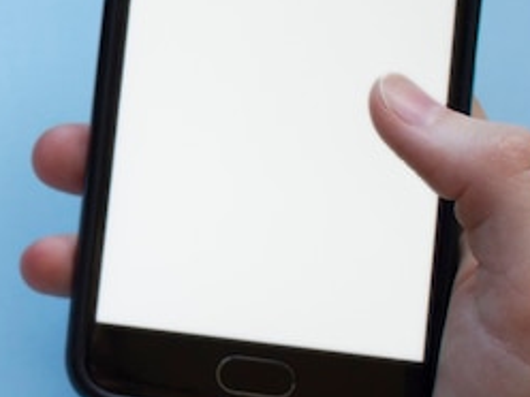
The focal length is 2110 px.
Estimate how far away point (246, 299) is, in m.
0.44
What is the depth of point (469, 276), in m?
0.45
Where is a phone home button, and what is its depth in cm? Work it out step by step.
Pixel: (255, 376)
Endpoints: (216, 372), (293, 383)
Apparent size = √((293 − 216)² + (383 − 372)²) = 78 px
Real size ≈ 1.6 cm
Distance = focal length × real size / apparent size = 2110 × 1.6 / 78 = 43.3 cm
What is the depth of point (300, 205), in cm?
44.8
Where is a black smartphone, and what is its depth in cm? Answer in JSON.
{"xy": [281, 60], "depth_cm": 45.0}
